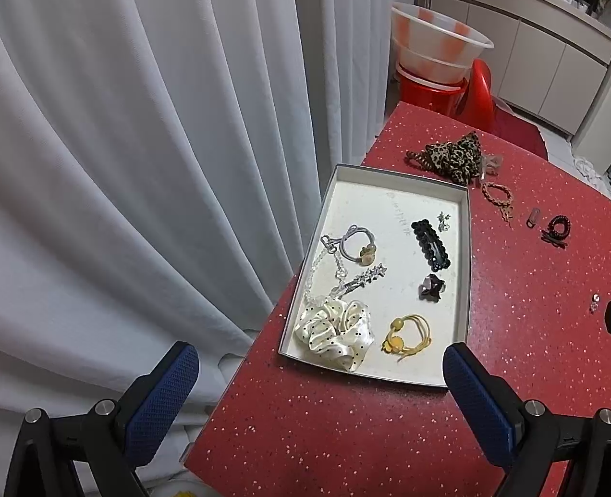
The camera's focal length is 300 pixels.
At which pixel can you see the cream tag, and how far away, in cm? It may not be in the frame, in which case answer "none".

none

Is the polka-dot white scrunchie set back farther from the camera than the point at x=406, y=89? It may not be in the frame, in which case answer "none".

no

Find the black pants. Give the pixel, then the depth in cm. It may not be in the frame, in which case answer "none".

none

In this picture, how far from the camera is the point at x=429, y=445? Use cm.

around 26.6 centimeters

